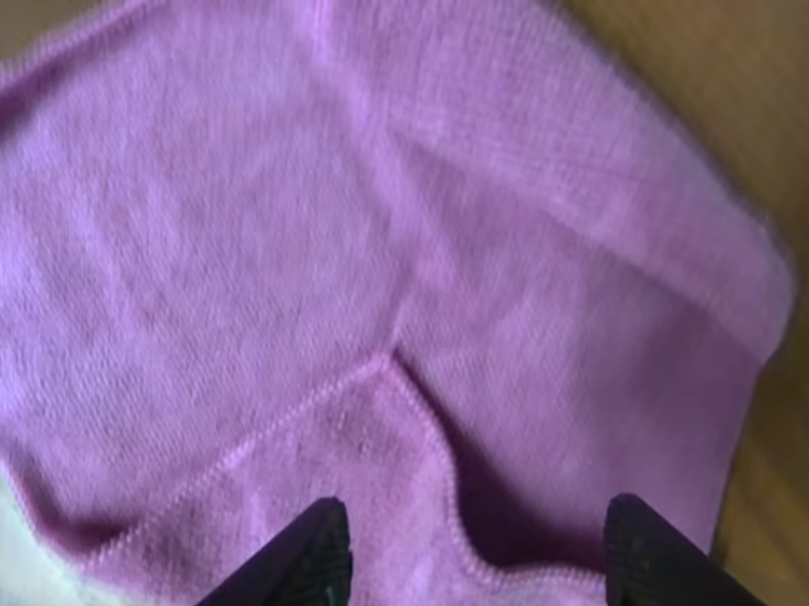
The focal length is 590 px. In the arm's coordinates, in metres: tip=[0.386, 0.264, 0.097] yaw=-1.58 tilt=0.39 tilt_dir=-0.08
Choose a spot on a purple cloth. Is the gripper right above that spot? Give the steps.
Purple cloth: pixel (327, 251)
Going straight down, the gripper lands at: (461, 414)
Gap right in the image: about -0.046 m
Gap up in the image: about 0.055 m
Image right, in the arm's axes = (cos(yaw), sin(yaw)) = (cos(-1.58), sin(-1.58)) = (-0.009, -1.000)
Image up, in the arm's axes = (-sin(yaw), cos(yaw)) = (1.000, -0.009)
Move = gap right * image right + gap up * image up = -0.046 * (-0.009, -1.000) + 0.055 * (1.000, -0.009) = (0.055, 0.046) m
New position = tip + move = (0.386, 0.264) + (0.055, 0.046) = (0.441, 0.310) m
Length of the move = sqrt(0.055^2 + 0.046^2) = 0.072 m
Lined up (within 0.02 m)? 0.072 >= 0.02, so no
